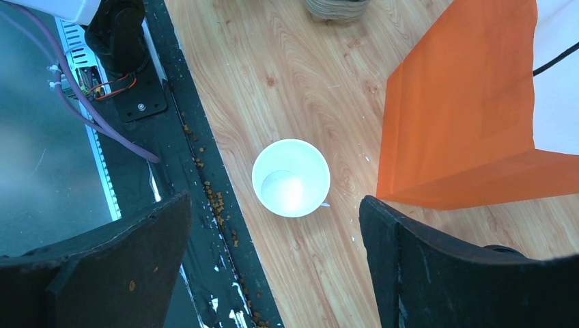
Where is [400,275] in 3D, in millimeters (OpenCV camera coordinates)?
(37, 36, 93)

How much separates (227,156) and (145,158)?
11.6 centimetres

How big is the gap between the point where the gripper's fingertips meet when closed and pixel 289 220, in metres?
0.28

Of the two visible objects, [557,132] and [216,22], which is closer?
[557,132]

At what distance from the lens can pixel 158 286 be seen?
0.11 m

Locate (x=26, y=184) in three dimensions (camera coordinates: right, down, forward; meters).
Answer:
(-0.355, 0.030, 0.395)

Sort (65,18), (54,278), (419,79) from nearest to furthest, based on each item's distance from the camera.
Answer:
(54,278)
(65,18)
(419,79)

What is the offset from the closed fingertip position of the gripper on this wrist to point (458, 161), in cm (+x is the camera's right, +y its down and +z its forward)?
(16.5, -1.9, 12.0)

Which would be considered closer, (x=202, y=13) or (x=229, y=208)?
(x=229, y=208)

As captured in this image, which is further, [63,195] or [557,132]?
[63,195]

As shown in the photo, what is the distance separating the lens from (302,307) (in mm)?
400

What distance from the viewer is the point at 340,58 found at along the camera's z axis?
0.50 m

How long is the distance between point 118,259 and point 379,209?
0.09 meters

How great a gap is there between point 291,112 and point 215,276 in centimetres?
26.7

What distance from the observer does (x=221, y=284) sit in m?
0.40

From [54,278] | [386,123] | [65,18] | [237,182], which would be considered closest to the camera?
[54,278]

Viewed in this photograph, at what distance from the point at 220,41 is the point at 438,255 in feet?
1.62

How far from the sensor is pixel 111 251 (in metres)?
0.08

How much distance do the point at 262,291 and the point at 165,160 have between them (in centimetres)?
23.3

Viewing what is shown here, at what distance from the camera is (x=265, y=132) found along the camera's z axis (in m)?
0.46

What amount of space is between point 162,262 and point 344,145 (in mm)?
383

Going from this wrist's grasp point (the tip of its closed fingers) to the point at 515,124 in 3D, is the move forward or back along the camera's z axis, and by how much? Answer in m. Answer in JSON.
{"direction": "forward", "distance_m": 0.063}

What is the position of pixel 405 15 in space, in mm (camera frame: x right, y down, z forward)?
(221, -273, 541)

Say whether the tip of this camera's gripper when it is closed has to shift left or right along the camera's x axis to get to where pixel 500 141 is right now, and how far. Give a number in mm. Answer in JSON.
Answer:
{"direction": "right", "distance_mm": 171}

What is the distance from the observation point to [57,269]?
0.206 feet

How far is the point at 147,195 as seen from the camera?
1.341 feet

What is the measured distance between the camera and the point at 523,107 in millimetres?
210
